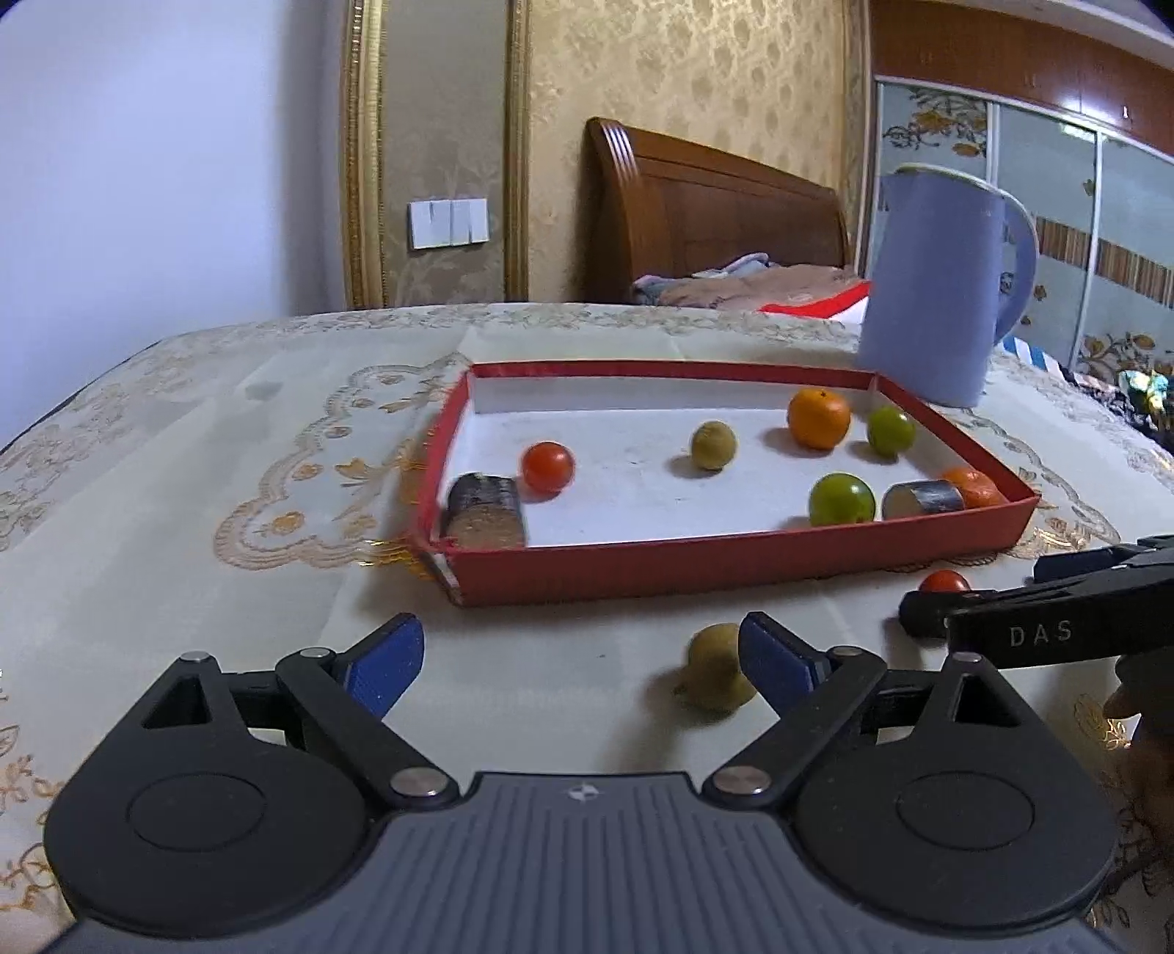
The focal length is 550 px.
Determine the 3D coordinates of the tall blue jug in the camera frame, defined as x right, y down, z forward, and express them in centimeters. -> (33.5, -16.0, 42.4)
